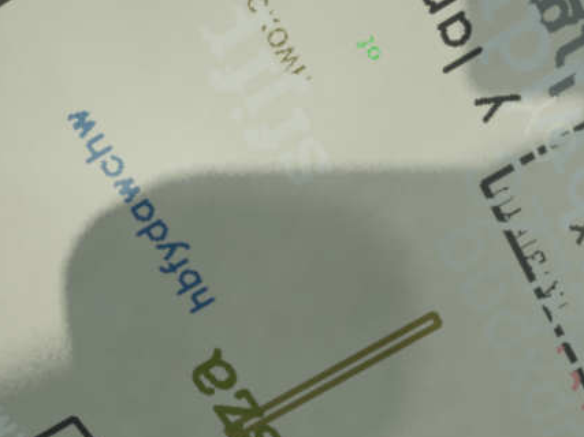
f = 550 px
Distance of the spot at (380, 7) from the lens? around 104 mm
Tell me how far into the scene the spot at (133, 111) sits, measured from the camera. around 109 mm
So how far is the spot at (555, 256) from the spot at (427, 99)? around 42 mm
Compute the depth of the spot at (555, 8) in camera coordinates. around 102 mm
